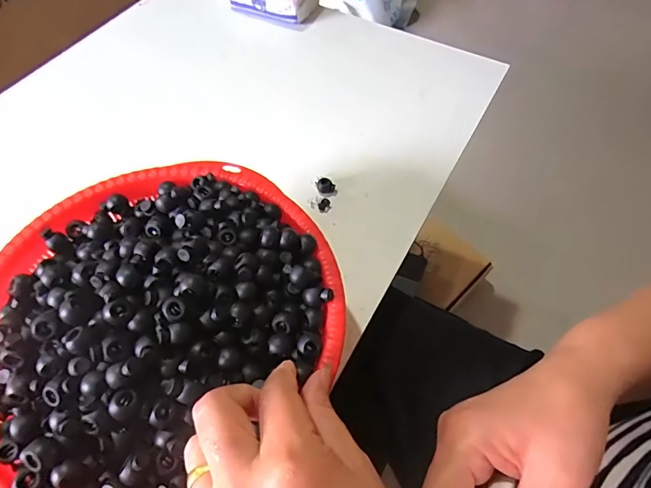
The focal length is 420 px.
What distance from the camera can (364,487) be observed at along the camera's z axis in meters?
0.180

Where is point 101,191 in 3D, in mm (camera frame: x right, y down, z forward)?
(-167, -39, 313)

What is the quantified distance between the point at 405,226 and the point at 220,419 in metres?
0.272

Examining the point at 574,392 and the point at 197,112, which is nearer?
the point at 574,392

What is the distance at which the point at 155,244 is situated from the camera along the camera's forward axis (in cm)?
26.7

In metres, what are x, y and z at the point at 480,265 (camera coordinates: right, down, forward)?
(0.322, 0.044, 0.872)

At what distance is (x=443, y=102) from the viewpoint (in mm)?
628

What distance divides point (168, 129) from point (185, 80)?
0.093 meters

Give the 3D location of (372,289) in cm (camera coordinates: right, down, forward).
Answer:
(4.2, 4.0, 37.4)

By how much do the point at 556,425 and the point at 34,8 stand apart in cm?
146.0

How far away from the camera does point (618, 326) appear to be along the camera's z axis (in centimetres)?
24.2

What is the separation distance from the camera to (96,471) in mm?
221

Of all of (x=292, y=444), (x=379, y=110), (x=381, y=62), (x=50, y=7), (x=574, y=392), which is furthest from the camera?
(x=50, y=7)

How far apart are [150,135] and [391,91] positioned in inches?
16.04

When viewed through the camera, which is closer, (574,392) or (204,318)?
(574,392)

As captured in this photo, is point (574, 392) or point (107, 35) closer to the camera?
point (574, 392)

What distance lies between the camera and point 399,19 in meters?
1.340

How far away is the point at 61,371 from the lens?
23.1 cm

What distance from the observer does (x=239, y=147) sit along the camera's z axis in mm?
756

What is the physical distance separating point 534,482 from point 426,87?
546mm

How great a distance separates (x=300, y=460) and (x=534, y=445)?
0.109 metres

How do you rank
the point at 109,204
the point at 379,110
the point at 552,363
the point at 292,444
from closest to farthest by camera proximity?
1. the point at 292,444
2. the point at 552,363
3. the point at 109,204
4. the point at 379,110

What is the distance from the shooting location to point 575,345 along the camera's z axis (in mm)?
237
